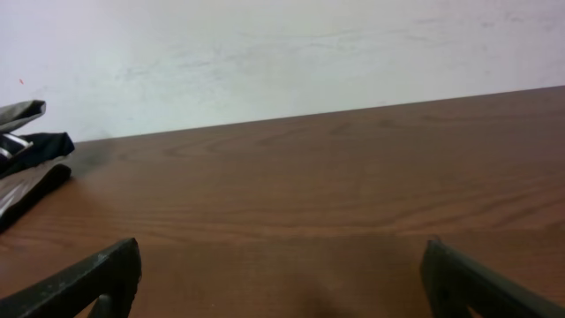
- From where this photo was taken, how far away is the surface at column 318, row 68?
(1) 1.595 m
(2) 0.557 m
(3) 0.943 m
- 2
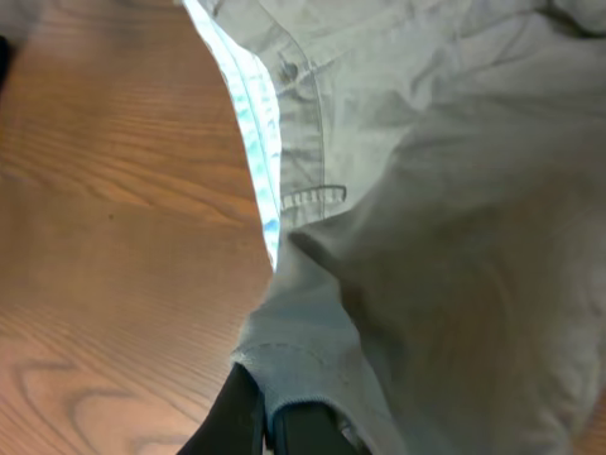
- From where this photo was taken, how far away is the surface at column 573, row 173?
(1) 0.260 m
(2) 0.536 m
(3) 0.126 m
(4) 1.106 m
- 1
